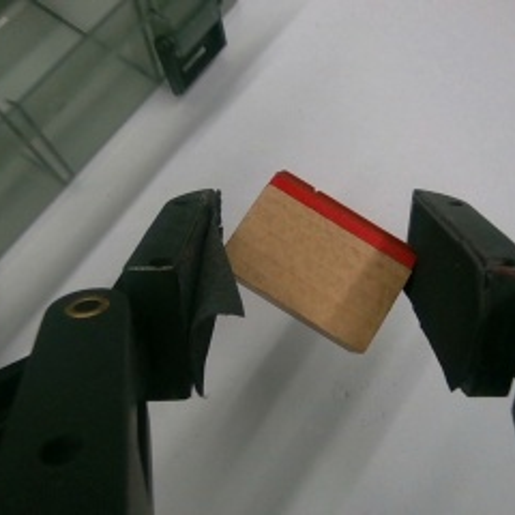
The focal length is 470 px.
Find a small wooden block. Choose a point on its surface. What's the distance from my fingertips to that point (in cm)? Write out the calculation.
Where the fingertips would meet: pixel (310, 237), depth ≈ 10.8 cm
Small wooden block: pixel (316, 258), depth ≈ 8.7 cm
Ahead = object depth - fingertip depth = 8.7 - 10.8 = -2.1 cm
Right of the fingertips ≈ 0.0 cm
Down from the fingertips ≈ 0.5 cm
Distance = √(ahead² + right² + down²) = √((-2.1)² + 0.0² + 0.5²) = 2.2 cm
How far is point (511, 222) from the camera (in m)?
0.16
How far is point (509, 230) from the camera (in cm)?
16.0
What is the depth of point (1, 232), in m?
0.13
